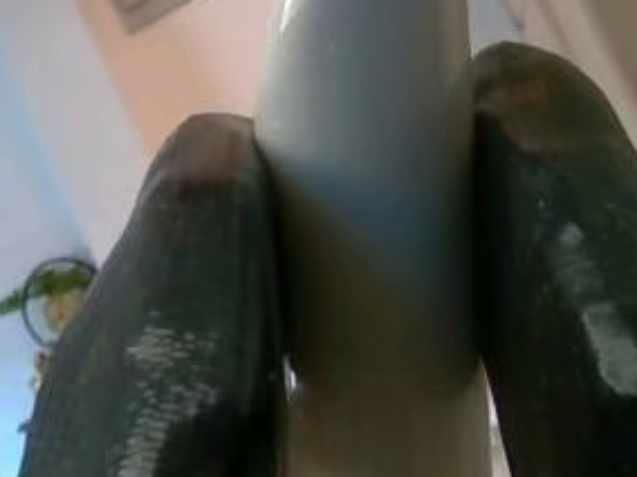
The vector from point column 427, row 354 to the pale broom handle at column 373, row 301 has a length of 0.8 cm.
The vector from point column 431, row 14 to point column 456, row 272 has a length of 2.4 cm.
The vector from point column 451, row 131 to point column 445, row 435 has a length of 3.2 cm.
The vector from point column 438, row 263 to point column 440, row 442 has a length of 2.0 cm.
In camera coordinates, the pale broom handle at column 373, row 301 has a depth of 8.3 cm.
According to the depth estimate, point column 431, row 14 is 7.4 cm from the camera.
